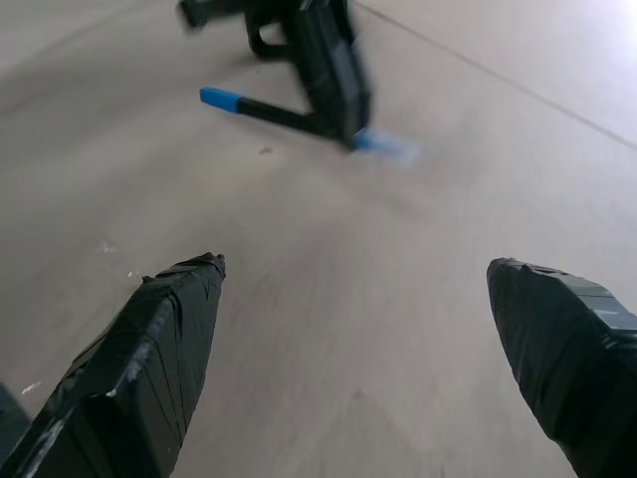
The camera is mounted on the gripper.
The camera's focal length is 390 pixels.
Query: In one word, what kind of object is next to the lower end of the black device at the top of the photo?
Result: Pen
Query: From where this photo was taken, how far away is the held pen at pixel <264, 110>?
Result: 22.6 cm
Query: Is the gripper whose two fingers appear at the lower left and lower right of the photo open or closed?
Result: The gripper is open.
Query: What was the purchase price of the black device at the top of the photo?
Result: The price of the black device cannot be determined from the photo.
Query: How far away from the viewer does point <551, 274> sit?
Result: 7.8 cm
